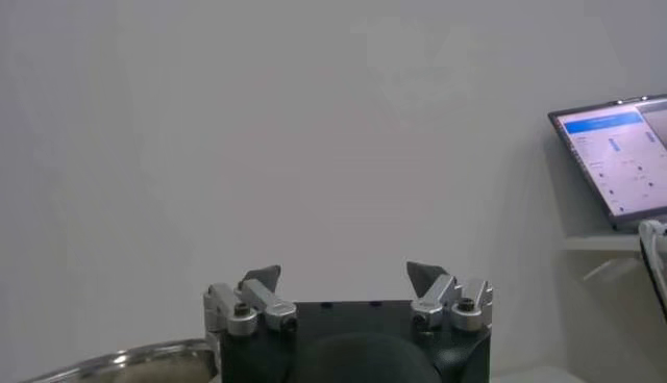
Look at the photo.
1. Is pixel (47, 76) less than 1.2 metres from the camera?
yes
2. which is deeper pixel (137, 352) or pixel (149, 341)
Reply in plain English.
Pixel (149, 341), I'd say.
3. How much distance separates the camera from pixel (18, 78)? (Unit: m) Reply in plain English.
Pixel (18, 78) sits about 0.66 metres away.
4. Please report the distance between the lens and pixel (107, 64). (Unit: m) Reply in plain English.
Somewhere near 0.67 metres.
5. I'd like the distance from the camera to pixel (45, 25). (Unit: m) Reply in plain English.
Estimated at 0.67 metres.
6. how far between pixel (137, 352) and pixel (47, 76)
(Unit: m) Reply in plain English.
That's roughly 0.59 metres.
